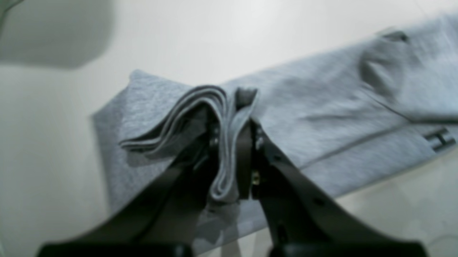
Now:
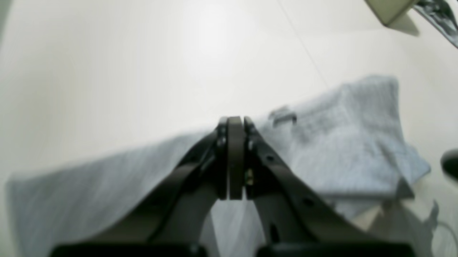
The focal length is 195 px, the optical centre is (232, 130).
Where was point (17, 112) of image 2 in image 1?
[137, 64]
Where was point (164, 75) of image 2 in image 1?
[246, 20]
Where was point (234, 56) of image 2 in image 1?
out of view
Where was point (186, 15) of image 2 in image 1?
out of view
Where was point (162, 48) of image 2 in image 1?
out of view
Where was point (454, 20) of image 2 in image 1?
out of view
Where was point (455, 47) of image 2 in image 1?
out of view
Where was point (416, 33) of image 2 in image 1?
out of view
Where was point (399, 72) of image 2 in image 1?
out of view
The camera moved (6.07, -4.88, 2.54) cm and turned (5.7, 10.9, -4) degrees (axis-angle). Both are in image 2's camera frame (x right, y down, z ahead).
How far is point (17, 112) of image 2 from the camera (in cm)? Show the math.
Same point in image 1: (137, 64)
Lens distortion: too large to triangulate
Depth ≈ 18.7 cm
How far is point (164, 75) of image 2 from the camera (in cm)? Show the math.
Same point in image 1: (246, 20)
Lens distortion: small
Corrected for the turn = (246, 20) rotated by (-5.7, -10.9, 4) degrees = (216, 44)
Parallax in x = 216 − 164 = 52 px
Pixels from centre = 216 − 232 = -16 px
Depth = (focal length × move right − pixels from centre × move ahead) ÷ parallax = (195 × 6.07 − (-16) × 2.54) ÷ 52 = (1183.65 − (-40.64)) ÷ 52 = 1224.29 ÷ 52 = 23.5 cm
